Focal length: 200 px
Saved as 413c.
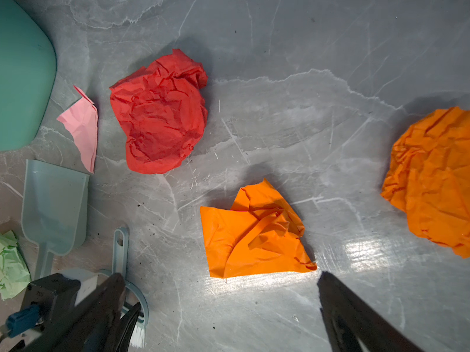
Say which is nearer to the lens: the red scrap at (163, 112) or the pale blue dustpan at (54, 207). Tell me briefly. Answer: The red scrap is nearer.
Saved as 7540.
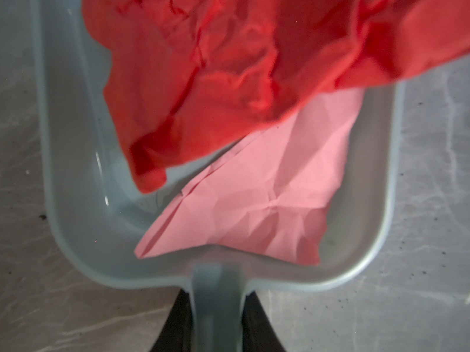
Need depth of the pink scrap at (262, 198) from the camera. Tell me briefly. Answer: Somewhere near 85 millimeters.
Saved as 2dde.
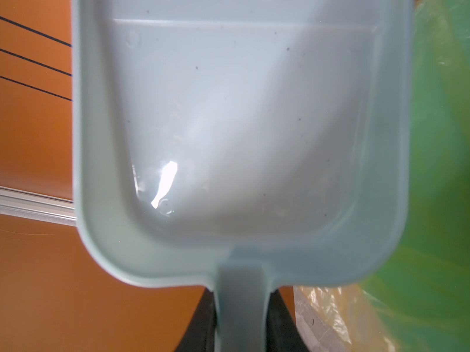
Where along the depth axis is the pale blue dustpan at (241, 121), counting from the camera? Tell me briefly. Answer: That's 89 millimeters.
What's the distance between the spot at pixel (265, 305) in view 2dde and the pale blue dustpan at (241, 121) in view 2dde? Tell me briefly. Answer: Around 69 millimeters.
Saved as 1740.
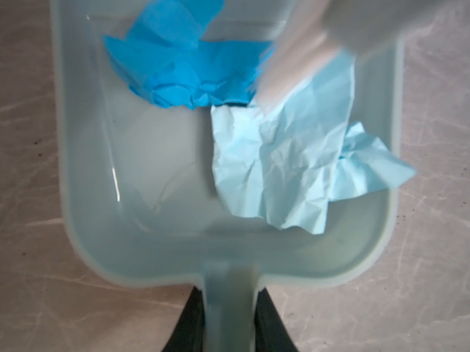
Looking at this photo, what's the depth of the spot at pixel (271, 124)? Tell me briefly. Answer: Looks like 80 millimeters.
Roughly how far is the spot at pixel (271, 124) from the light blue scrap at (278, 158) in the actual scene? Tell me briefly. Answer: I'd say 13 millimeters.
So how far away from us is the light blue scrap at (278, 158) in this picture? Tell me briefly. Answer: That's 80 millimeters.
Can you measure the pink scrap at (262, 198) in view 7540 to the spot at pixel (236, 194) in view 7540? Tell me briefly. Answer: Estimated: 11 millimeters.
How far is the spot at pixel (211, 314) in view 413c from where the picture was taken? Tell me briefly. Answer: 242 millimeters or so.
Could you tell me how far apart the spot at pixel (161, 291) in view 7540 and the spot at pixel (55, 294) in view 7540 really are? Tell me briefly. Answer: 55 millimeters
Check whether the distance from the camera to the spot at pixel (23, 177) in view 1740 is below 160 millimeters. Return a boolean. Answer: True
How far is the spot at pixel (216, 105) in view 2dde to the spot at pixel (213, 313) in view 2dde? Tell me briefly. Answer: The distance is about 80 millimeters.
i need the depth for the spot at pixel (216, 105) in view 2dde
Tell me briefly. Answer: Around 88 millimeters.
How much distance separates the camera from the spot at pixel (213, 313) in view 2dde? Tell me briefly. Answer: Close to 78 millimeters.
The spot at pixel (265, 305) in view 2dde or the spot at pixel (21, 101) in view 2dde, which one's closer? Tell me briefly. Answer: It's the spot at pixel (265, 305) in view 2dde.
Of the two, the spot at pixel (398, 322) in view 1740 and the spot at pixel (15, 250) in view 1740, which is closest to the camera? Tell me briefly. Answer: The spot at pixel (15, 250) in view 1740 is closer.
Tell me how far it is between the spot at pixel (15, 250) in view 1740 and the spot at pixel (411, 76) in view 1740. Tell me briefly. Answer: The distance is about 203 millimeters.
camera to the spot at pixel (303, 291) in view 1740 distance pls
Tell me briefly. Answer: The camera is 111 millimeters from the spot at pixel (303, 291) in view 1740.
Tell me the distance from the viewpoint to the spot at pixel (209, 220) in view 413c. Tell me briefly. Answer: Depth: 207 millimeters.
